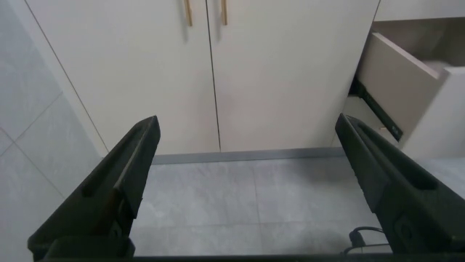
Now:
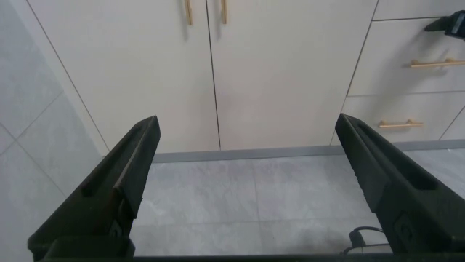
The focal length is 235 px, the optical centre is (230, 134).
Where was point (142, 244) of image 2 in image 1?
[141, 245]
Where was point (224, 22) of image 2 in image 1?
[224, 24]
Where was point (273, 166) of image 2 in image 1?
[273, 167]
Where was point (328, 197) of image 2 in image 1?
[328, 199]
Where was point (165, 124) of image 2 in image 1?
[165, 124]
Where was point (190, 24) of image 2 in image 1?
[190, 25]
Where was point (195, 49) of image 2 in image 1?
[195, 50]
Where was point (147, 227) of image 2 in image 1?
[147, 229]
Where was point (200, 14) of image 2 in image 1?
[200, 15]
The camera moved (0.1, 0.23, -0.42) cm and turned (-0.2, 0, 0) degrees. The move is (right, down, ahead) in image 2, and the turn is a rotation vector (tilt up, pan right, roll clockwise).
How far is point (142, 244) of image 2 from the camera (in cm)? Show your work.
Same point in image 1: (141, 245)
Lens distortion: small
Without the rotation = (141, 245) rotated by (0.2, 0, 0) degrees = (141, 244)
Shift in x = 141 - 142 = -1 px, too small to triangulate
Depth by eye: about 74.4 cm
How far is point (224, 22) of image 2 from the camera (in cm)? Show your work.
Same point in image 1: (224, 24)
Lens distortion: small
Without the rotation = (224, 24) rotated by (0.2, 0, 0) degrees = (224, 23)
Shift in y = 23 - 22 = 1 px, too small to triangulate
Depth by eye: about 55.1 cm
